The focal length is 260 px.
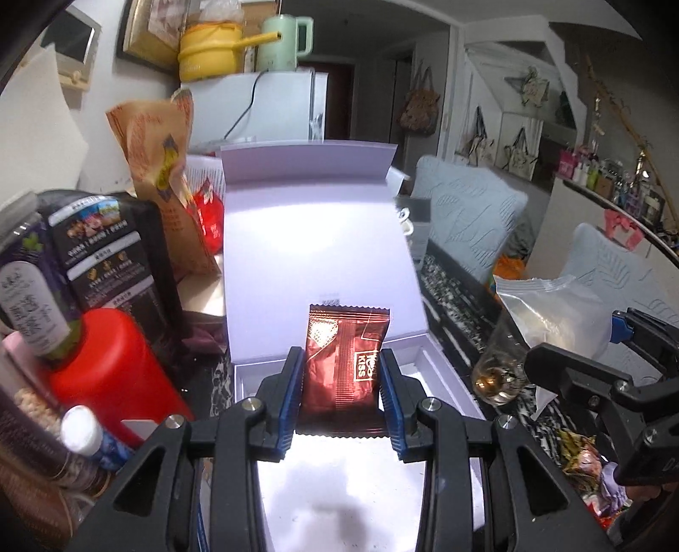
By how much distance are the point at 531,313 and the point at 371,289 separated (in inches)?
7.89

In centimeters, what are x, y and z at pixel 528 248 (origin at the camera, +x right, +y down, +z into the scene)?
(143.6, -28.8, 156.2)

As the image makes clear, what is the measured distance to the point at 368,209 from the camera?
1.061 feet

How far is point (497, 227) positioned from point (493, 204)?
7.0cm

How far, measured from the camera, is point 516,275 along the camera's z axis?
4.284 feet

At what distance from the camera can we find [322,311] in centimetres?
13.2

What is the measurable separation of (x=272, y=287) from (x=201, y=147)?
33.9 centimetres

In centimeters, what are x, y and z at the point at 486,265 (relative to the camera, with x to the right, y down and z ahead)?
(38.6, -5.5, 59.4)

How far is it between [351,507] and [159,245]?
12.41 inches

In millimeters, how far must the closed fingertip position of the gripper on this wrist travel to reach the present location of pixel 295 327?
138

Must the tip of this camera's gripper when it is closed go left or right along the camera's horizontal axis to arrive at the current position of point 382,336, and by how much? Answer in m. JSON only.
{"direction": "right", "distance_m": 0.022}

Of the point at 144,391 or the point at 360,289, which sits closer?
the point at 144,391

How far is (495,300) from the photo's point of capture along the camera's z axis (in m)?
0.451

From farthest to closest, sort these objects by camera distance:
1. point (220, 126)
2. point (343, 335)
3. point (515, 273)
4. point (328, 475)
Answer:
point (515, 273) > point (220, 126) > point (328, 475) > point (343, 335)

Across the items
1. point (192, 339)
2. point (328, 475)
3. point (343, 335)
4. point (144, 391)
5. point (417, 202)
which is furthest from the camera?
point (417, 202)

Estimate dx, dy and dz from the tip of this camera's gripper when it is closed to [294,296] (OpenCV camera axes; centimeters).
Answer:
(-4.5, -2.5, 14.1)

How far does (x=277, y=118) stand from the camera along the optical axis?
28.57 inches

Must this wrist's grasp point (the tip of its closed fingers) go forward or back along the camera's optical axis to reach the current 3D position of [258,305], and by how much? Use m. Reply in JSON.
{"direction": "forward", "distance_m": 0.130}

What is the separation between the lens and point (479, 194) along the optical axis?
0.630 metres

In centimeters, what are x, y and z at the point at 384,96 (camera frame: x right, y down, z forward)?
(57.0, -232.7, 253.3)

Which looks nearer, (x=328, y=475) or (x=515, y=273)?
(x=328, y=475)

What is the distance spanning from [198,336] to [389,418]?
0.286m

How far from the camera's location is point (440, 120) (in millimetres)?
1550

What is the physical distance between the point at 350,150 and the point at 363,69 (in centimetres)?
371.3

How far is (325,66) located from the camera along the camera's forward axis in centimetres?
267.3

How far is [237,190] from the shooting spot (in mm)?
296
